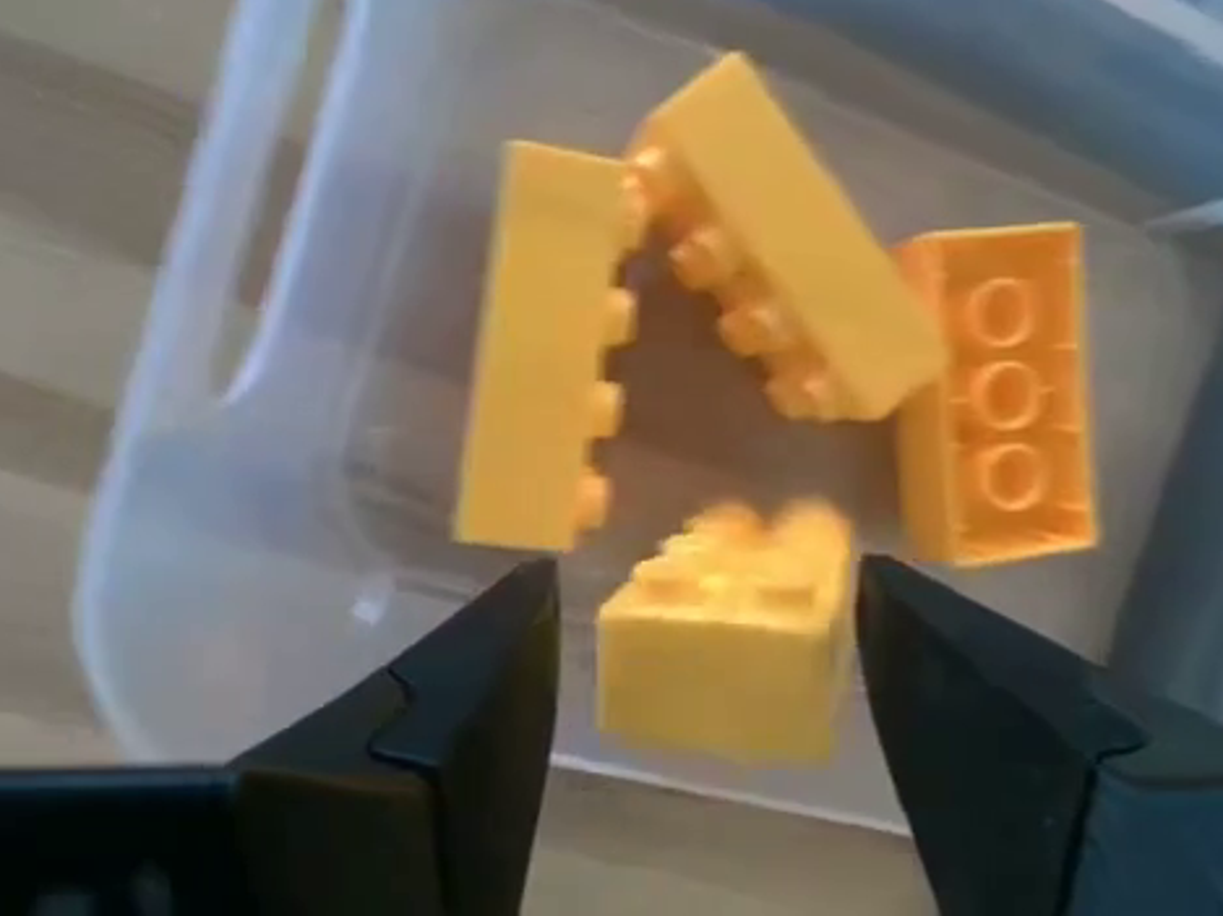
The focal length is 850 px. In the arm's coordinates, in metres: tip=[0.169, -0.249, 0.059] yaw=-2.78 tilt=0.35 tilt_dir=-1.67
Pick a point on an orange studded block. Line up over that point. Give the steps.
Orange studded block: at (559, 317)
Going straight down, the gripper lands at: (717, 594)
Gap right in the image: about -0.018 m
Gap up in the image: about 0.039 m
Image right, in the arm's axes = (cos(yaw), sin(yaw)) = (cos(-2.78), sin(-2.78)) = (-0.935, -0.354)
Image up, in the arm's axes = (-sin(yaw), cos(yaw)) = (0.354, -0.935)
Move = gap right * image right + gap up * image up = -0.018 * (-0.935, -0.354) + 0.039 * (0.354, -0.935) = (0.031, -0.030) m
New position = tip + move = (0.169, -0.249) + (0.031, -0.030) = (0.200, -0.279) m
Distance to move = sqrt(0.031^2 + (-0.030)^2) = 0.043 m
Lined up before moving (within 0.02 m)? 0.043 >= 0.02, so no
